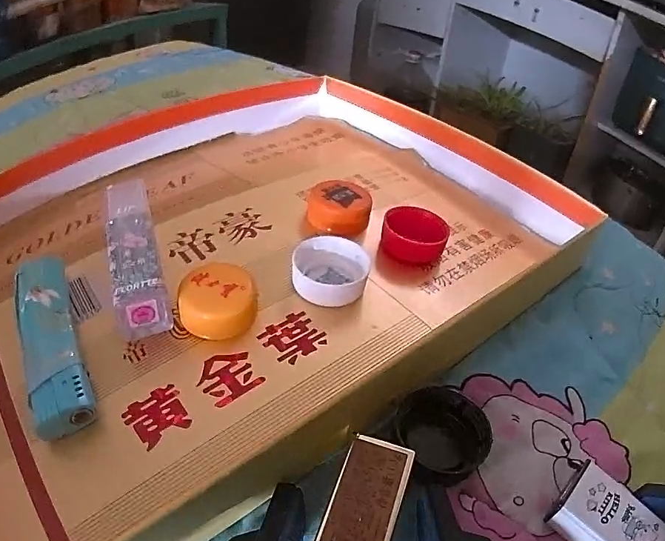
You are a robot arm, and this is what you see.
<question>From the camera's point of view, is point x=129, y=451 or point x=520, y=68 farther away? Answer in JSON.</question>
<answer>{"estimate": "point x=520, y=68"}</answer>
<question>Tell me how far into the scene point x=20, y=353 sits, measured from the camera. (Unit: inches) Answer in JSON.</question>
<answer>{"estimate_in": 5.6}</answer>
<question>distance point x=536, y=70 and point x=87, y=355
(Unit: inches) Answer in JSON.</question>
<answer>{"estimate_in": 64.2}</answer>
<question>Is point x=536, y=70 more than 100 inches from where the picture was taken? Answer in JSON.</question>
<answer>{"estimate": false}</answer>
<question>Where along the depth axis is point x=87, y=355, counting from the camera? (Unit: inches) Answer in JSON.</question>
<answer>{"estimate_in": 5.7}</answer>
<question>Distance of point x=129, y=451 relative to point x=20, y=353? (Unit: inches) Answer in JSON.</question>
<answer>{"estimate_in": 2.6}</answer>
